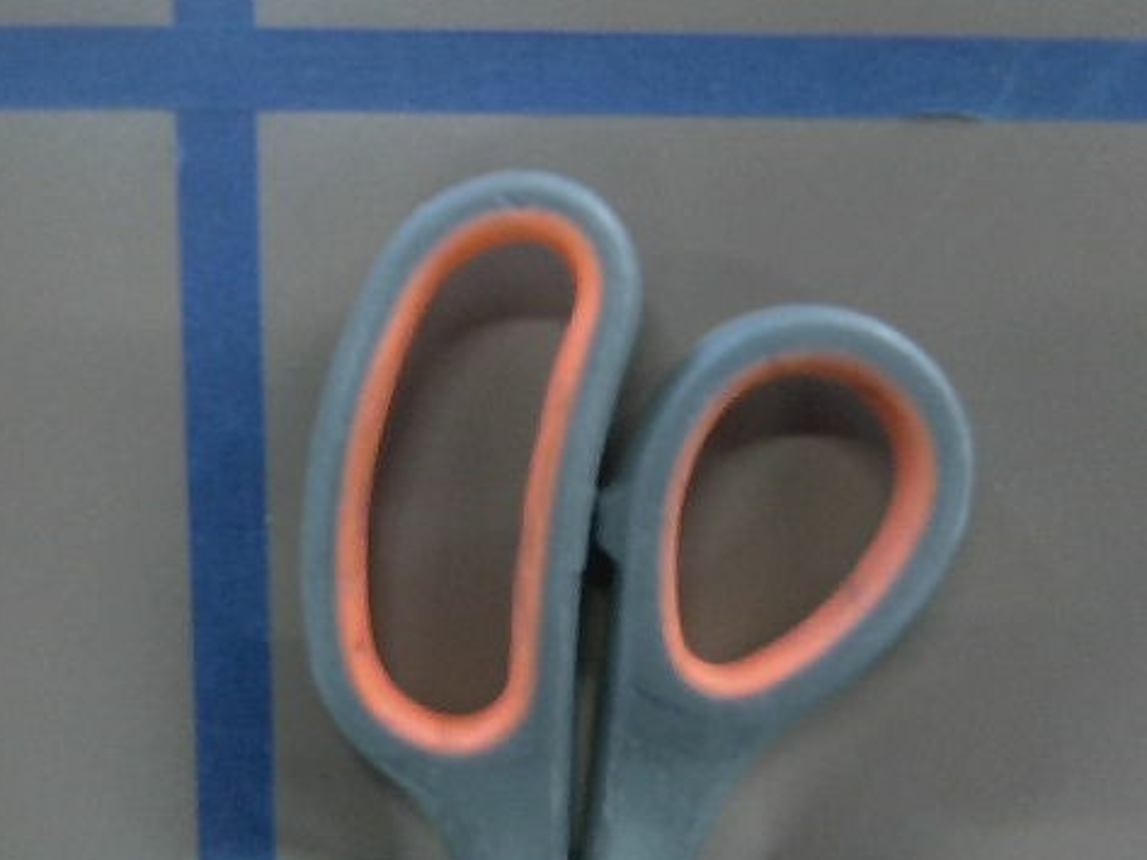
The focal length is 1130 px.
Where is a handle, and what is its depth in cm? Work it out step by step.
Location: (486, 769)
Edge pixels: (303, 576), (577, 608)
Span in pixels = sqrt((577 - 303)^2 + (608 - 576)^2) = 276 px
Actual span: about 3.5 cm
Distance = focal length * actual span / span in pixels = 1130 * 3.5 / 276 = 14.3 cm
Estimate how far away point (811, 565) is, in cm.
14.7
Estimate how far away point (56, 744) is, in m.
0.148
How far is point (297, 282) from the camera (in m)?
0.142
